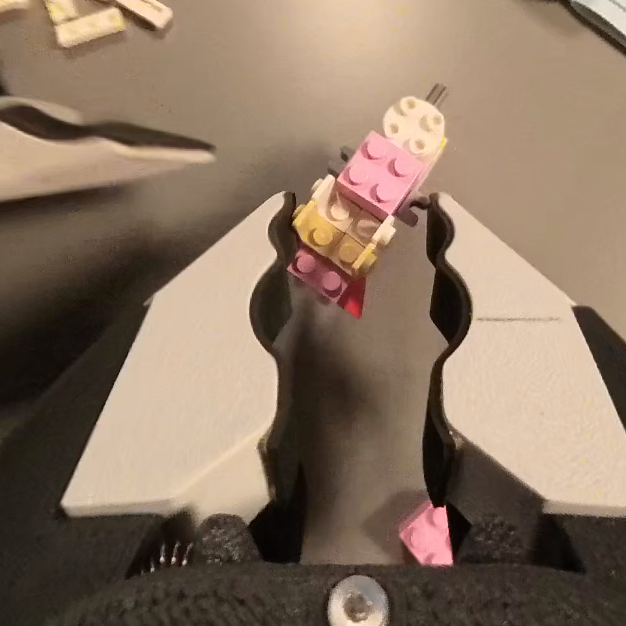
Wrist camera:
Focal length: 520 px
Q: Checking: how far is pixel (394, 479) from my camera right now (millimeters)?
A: Estimated at 163 mm.
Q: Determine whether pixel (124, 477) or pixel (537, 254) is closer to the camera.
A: That's pixel (124, 477).
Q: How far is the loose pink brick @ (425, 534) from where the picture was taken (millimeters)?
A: Looks like 149 mm.
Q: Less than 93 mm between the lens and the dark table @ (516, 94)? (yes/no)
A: no
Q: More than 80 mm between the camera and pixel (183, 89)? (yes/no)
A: yes
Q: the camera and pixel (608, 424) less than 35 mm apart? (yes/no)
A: no
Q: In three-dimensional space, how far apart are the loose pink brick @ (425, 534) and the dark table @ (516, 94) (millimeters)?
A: Somewhere around 143 mm.
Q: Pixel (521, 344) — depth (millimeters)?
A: I'd estimate 84 mm.
